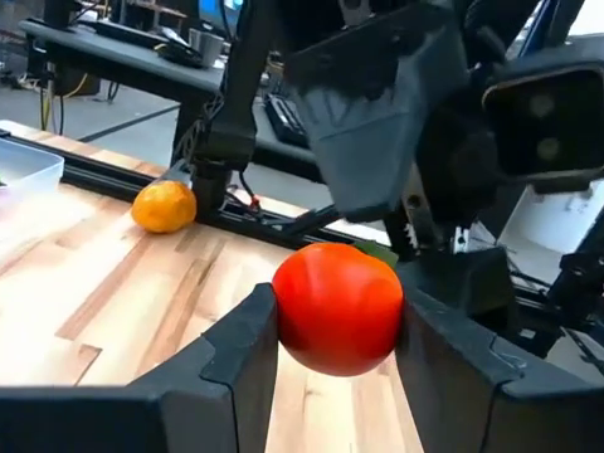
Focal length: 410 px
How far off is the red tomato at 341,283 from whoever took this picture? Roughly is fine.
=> 4 in.
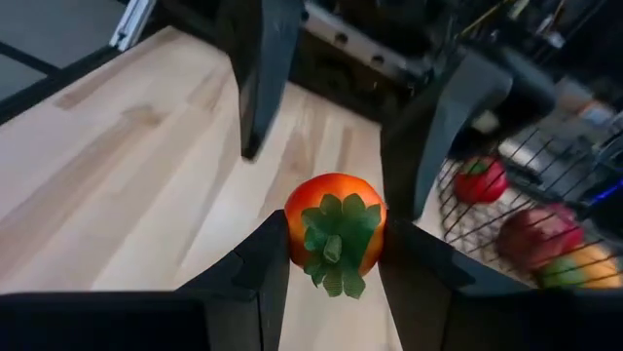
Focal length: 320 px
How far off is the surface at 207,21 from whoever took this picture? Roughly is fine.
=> 19 in.
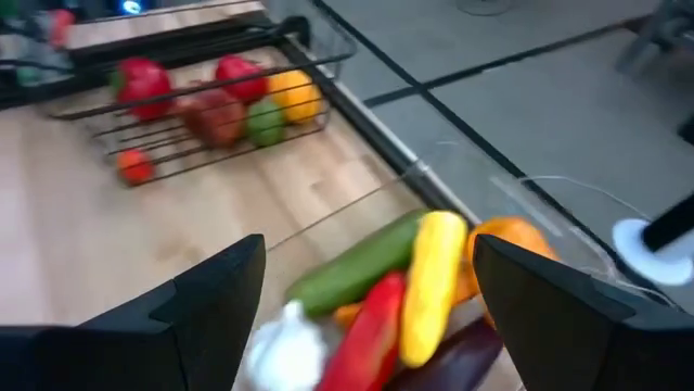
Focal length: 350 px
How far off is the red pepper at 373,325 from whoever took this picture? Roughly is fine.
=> 10 in.
